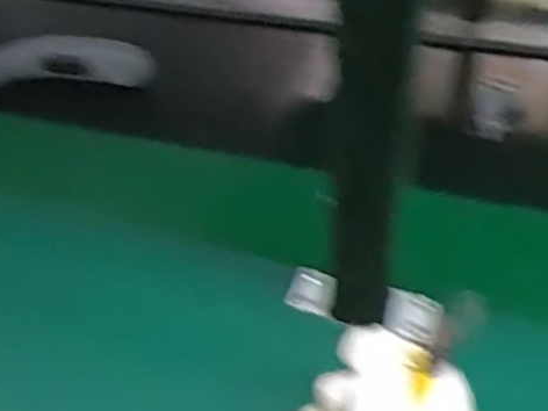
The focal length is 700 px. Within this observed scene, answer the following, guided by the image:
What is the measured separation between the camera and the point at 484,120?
738mm

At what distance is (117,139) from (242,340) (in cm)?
25.7

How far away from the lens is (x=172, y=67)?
3.270 ft

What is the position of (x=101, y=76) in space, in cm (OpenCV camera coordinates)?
(-20.6, -15.4, 83.2)

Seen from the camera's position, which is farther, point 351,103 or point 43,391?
point 351,103

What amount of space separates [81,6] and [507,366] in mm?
753

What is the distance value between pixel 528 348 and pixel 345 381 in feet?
0.933

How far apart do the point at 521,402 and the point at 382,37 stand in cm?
45.0

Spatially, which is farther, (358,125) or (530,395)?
(358,125)

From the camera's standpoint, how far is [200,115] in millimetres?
1023

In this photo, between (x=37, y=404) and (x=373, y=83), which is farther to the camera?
(x=373, y=83)

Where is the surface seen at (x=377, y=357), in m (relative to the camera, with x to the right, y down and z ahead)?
(0.059, 0.087, 0.406)

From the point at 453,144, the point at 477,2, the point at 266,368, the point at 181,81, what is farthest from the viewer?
the point at 453,144

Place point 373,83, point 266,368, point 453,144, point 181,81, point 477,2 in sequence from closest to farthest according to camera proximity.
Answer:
point 266,368 → point 373,83 → point 181,81 → point 477,2 → point 453,144

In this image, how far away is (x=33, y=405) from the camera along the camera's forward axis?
2.079ft

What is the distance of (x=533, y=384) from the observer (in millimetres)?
636

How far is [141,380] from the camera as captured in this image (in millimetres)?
642

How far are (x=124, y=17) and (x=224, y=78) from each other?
171 mm

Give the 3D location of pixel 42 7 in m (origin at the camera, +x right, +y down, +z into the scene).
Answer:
(-0.350, -0.299, 1.052)

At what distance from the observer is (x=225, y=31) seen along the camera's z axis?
96.6 centimetres

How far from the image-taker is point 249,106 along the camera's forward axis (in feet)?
3.295

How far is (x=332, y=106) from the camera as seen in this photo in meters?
0.954

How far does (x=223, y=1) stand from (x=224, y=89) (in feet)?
0.401
